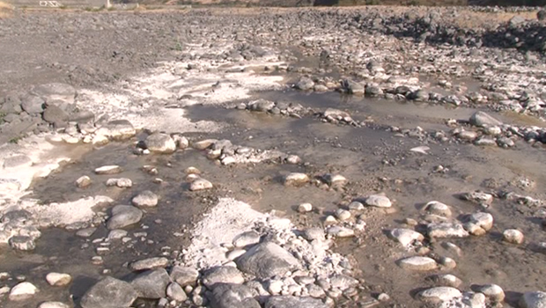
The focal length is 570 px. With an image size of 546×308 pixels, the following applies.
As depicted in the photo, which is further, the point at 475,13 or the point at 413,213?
the point at 475,13

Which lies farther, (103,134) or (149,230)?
(103,134)

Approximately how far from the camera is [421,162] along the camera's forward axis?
7.87 meters

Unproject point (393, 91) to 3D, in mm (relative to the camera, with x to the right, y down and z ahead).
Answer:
(2484, -1283, 11758)

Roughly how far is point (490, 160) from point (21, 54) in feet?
39.9

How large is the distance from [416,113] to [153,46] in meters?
9.39

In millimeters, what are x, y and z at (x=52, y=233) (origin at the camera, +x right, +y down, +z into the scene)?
(-2248, 812, 5797)

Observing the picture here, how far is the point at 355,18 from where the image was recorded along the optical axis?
997 inches

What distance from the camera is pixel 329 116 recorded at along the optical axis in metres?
9.95

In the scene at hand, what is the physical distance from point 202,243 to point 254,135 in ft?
12.4

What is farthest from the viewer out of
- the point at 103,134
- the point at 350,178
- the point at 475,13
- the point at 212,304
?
the point at 475,13

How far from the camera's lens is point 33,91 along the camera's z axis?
998 centimetres

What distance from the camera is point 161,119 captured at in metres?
9.85

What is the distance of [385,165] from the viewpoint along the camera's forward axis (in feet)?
25.4

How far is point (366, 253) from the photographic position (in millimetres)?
5438

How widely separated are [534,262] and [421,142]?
3.61 m

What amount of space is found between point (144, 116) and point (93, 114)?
0.85m

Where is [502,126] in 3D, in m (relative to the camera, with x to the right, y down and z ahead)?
(3.79, -0.46, 9.39)

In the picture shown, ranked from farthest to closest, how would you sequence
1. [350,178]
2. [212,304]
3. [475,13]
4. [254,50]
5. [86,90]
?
[475,13] > [254,50] > [86,90] > [350,178] > [212,304]

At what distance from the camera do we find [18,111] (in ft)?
30.0

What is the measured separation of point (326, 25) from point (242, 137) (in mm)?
16411

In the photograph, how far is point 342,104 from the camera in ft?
36.8

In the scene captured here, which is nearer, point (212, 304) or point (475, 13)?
point (212, 304)
